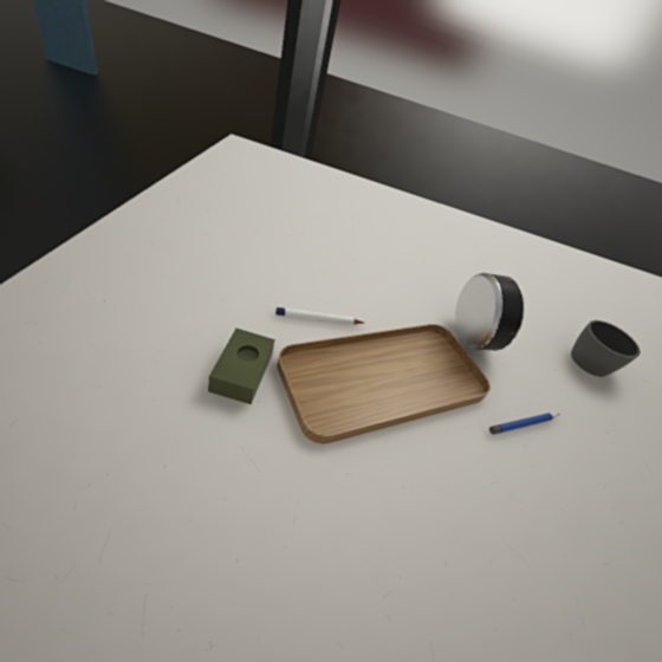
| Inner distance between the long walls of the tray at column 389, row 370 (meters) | 0.099 |
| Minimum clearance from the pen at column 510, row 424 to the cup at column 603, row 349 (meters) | 0.100 |
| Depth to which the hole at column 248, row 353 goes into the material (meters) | 0.005 |
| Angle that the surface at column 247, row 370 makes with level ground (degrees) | 0 |
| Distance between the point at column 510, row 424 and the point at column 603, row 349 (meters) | 0.168 |
